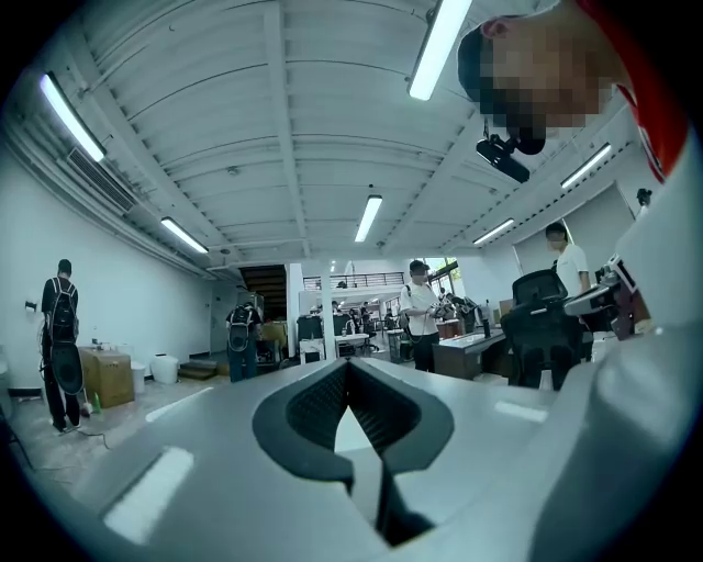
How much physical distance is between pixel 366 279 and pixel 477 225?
3.110 metres

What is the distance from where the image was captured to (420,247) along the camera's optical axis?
4.321 meters

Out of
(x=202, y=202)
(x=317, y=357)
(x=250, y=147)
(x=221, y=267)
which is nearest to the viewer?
(x=250, y=147)

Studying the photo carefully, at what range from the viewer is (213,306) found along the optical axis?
12.670ft

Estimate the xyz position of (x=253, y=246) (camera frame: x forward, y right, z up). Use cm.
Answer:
(353.1, -222.0, 76.1)

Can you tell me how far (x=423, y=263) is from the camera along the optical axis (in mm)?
1885

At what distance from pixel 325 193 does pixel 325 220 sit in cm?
68.2

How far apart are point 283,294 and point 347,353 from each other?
2366mm

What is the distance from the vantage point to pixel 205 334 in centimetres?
356.1

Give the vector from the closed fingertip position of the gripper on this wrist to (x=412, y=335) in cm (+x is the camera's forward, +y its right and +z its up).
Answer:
(169.6, 73.1, -60.2)

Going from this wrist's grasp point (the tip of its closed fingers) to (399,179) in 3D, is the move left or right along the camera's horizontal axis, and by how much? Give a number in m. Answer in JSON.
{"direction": "right", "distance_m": 0.709}

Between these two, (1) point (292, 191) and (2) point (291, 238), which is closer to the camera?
(1) point (292, 191)

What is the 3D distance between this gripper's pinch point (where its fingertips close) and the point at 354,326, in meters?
3.895

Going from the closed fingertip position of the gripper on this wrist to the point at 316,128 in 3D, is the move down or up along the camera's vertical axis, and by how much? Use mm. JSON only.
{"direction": "up", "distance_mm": 1583}

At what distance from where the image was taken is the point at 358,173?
198.8 centimetres

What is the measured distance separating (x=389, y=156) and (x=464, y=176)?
4.152 ft

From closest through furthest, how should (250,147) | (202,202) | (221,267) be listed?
1. (250,147)
2. (202,202)
3. (221,267)

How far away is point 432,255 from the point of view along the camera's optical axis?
4264 mm

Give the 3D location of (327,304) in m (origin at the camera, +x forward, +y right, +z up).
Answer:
(3.745, -0.475, -0.585)

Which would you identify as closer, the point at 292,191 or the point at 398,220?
the point at 292,191

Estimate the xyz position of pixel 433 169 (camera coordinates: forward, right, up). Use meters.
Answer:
(1.900, 1.162, 1.507)

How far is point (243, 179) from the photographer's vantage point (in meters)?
1.766

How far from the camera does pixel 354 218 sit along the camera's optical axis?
9.798ft

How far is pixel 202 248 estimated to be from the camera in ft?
8.118

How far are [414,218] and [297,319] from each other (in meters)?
3.397

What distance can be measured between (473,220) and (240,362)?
5.534m

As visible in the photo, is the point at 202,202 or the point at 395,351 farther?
the point at 395,351
